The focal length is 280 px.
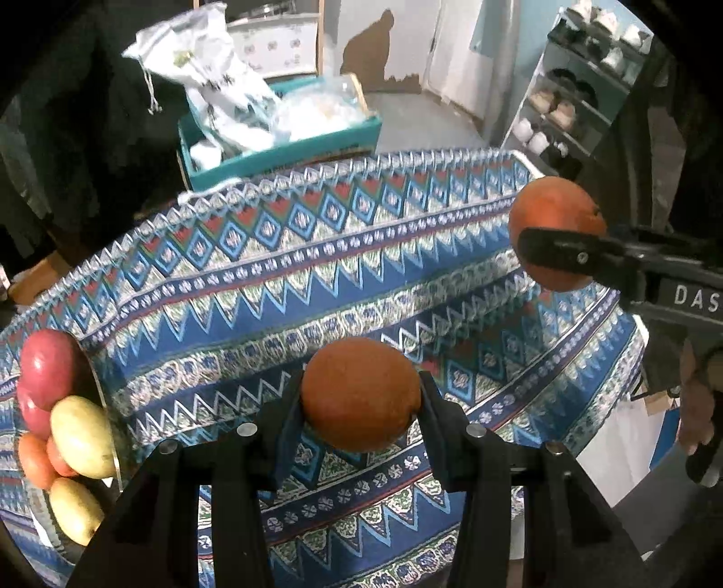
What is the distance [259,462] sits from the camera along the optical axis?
0.216 feet

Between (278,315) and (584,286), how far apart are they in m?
0.225

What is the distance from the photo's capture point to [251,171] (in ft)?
1.217

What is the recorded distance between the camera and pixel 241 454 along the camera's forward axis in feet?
0.210

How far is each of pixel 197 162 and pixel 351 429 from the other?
0.517 metres

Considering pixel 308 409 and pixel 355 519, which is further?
pixel 355 519

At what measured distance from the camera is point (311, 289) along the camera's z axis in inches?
9.75

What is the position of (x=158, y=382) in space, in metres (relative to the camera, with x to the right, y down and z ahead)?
(-0.159, 0.062, 0.171)

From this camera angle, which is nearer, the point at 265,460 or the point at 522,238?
the point at 265,460

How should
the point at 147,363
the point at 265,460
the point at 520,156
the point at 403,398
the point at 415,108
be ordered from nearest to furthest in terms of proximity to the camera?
the point at 265,460 → the point at 403,398 → the point at 147,363 → the point at 520,156 → the point at 415,108

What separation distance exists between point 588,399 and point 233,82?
0.724 metres

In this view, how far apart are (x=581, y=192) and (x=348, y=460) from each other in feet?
0.755

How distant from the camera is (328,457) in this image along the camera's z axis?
7.09 inches

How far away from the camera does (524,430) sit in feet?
0.612

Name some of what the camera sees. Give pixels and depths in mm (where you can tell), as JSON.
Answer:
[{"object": "yellow pear", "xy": [82, 437]}, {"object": "teal box", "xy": [289, 152], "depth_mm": 382}, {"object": "orange", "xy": [360, 392], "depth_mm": 88}, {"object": "patterned tablecloth", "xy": [280, 290], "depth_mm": 241}, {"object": "red apple", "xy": [48, 367]}, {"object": "white printed bag", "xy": [204, 77]}]

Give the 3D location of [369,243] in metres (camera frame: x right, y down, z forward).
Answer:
(0.010, -0.063, 0.281)

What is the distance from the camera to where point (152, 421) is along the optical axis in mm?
156

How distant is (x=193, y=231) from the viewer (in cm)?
23.9
